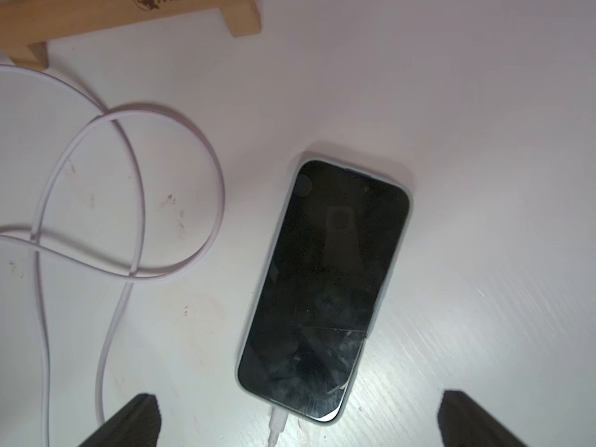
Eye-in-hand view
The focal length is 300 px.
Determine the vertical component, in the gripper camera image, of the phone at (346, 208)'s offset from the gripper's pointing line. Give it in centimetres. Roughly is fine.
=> up by 2
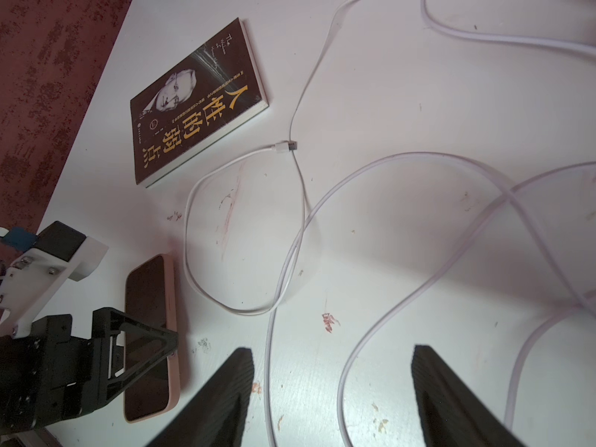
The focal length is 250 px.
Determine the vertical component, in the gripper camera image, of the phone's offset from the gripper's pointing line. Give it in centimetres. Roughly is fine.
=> down by 16
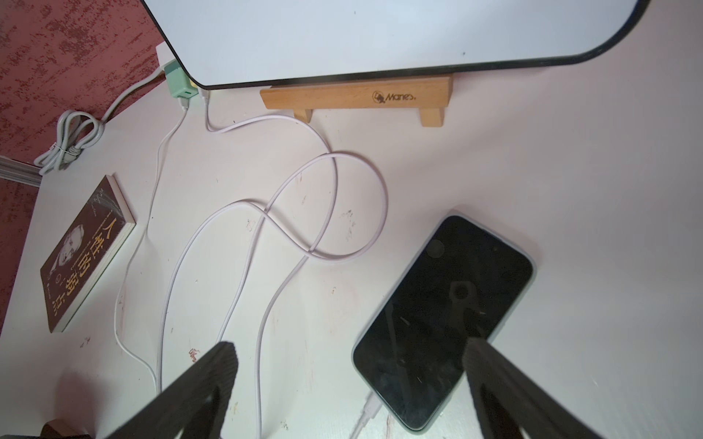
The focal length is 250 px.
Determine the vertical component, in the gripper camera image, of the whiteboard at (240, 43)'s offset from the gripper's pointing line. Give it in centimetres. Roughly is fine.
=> up by 12
